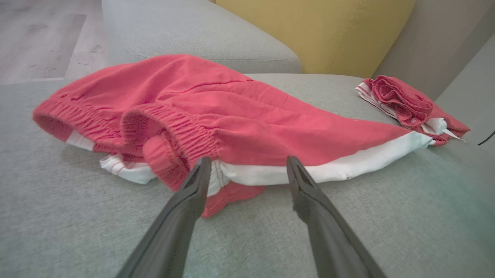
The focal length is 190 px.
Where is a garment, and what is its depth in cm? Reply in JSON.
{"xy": [403, 102], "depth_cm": 29.5}
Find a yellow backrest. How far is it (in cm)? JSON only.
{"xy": [339, 33], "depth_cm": 57.9}
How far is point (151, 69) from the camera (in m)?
0.160
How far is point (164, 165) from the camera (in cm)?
11.1
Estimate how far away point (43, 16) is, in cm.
130.6
